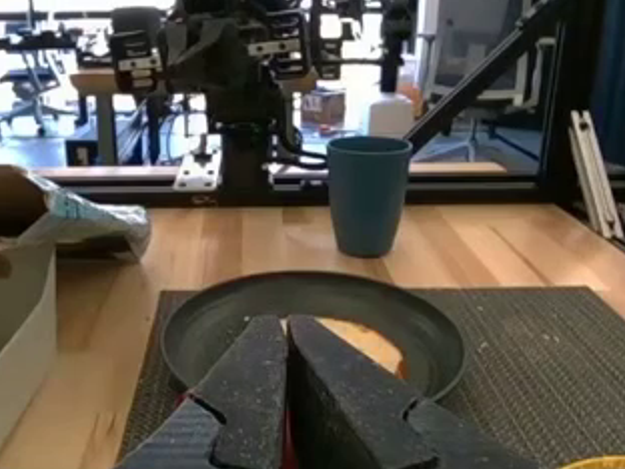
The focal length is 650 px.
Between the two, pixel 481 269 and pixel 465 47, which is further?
pixel 465 47

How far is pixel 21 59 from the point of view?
4578 millimetres

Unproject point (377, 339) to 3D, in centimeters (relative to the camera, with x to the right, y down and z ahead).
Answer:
(4.0, 6.8, 43.1)

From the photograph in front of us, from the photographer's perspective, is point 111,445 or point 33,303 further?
point 33,303

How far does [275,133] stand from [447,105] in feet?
0.647

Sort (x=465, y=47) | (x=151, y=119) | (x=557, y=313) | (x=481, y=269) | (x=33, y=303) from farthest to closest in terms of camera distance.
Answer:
(x=465, y=47) → (x=151, y=119) → (x=481, y=269) → (x=557, y=313) → (x=33, y=303)

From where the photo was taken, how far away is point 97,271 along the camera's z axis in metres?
0.581

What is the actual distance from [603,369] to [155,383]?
300mm

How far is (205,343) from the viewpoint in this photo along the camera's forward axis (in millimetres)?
441

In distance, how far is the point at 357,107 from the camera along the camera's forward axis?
435.2 cm

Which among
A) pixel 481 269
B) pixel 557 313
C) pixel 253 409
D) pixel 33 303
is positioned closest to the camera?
pixel 253 409

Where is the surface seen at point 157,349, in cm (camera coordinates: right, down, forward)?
(-11.3, 8.3, 45.7)

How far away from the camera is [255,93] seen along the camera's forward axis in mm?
687

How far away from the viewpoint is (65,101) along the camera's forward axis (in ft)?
15.368

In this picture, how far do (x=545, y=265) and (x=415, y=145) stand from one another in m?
0.212

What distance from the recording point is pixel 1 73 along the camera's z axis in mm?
4548

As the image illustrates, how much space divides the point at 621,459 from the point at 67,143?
2.716 m

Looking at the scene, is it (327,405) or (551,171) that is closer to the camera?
(327,405)

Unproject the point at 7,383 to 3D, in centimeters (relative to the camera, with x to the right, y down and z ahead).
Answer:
(-17.6, 8.6, 35.2)

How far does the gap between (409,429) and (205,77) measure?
1.797 feet

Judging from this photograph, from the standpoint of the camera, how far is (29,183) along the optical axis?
0.327 m

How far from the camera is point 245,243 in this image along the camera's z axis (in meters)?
0.659

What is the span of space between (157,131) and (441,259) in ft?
9.027
